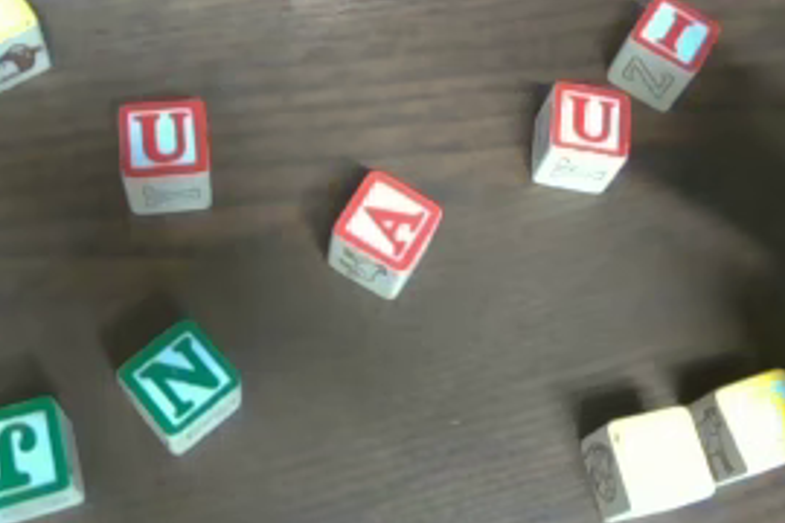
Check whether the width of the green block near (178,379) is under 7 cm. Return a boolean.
True
